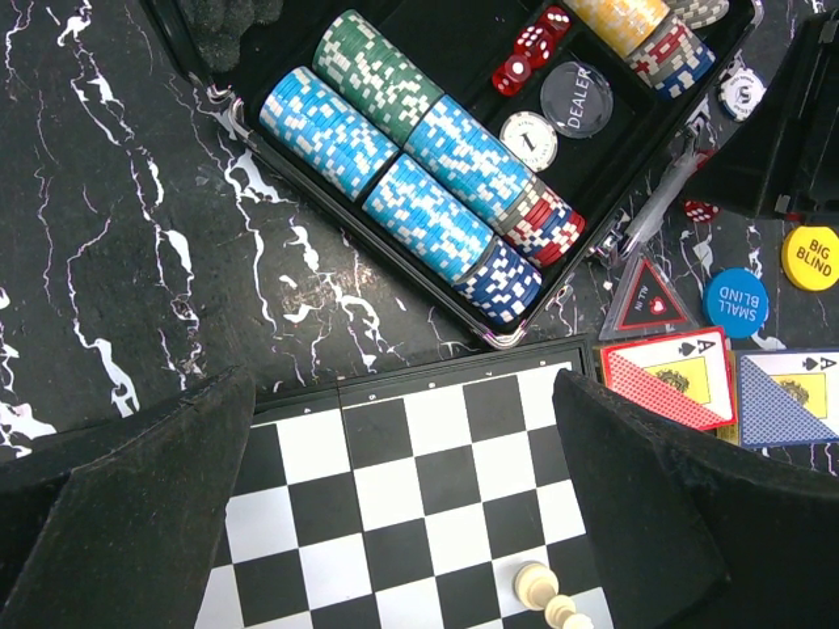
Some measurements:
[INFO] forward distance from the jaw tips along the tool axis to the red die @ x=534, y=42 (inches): 10
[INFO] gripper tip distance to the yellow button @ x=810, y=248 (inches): 15
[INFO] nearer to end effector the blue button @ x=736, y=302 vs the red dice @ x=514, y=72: red dice
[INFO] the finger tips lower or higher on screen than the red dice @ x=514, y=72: lower
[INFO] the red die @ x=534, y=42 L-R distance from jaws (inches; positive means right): 3
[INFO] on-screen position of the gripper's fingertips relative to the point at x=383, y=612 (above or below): above
